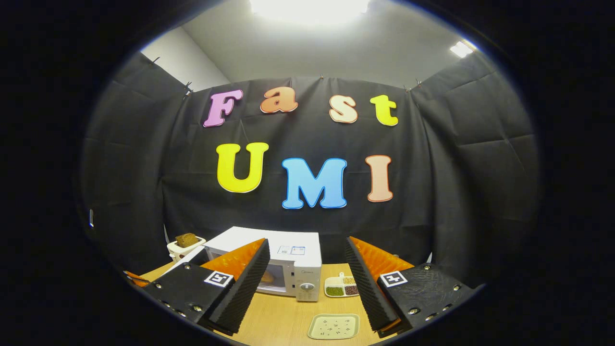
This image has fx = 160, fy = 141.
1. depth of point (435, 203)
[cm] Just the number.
61.8
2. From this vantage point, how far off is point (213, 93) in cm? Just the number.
77.9
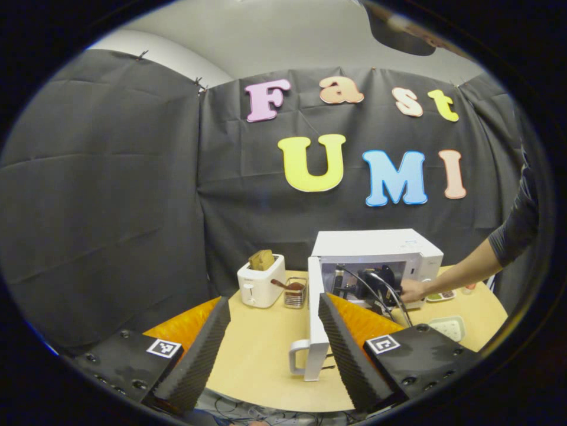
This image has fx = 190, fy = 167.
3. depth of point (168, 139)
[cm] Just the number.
79.4
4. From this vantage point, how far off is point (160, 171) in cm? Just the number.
76.5
